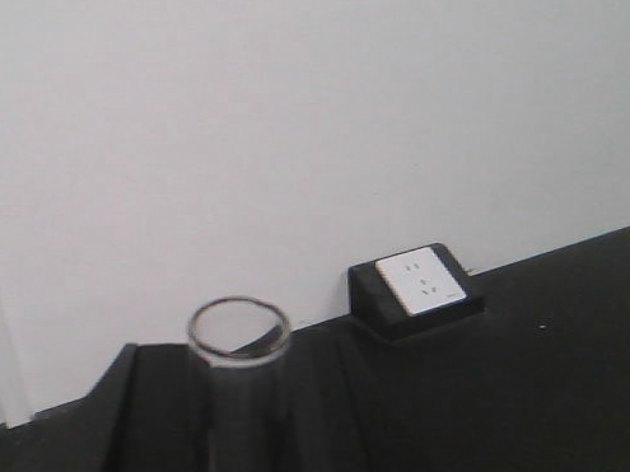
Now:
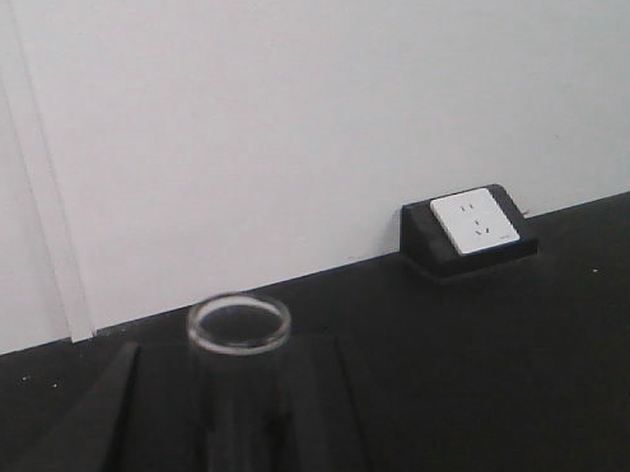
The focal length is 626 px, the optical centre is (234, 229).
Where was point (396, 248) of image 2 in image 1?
[346, 311]
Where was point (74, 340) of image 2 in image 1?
[10, 426]
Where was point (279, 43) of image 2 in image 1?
[219, 110]
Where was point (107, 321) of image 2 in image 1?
[47, 402]
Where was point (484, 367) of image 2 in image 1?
[441, 432]
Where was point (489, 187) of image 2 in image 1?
[432, 246]
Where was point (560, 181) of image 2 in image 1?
[500, 238]
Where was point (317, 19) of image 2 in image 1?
[256, 86]
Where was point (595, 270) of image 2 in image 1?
[541, 325]
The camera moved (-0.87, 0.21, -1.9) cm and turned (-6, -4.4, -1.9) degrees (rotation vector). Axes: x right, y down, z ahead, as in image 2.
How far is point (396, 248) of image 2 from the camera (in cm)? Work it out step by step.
In image 1: (346, 311)
Lens distortion: small
Without the rotation = (346, 311) rotated by (6, 4.4, 1.9) degrees = (394, 250)
Disparity in x = 394 - 396 = -2 px, too small to triangulate
Depth by eye ≈ 85.2 cm
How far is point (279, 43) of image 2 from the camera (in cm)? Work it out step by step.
In image 1: (219, 110)
Lens distortion: small
Without the rotation = (219, 110) rotated by (6, 4.4, 1.9) degrees = (273, 41)
Disparity in x = 273 - 279 = -6 px, too small to triangulate
Depth by eye ≈ 69.2 cm
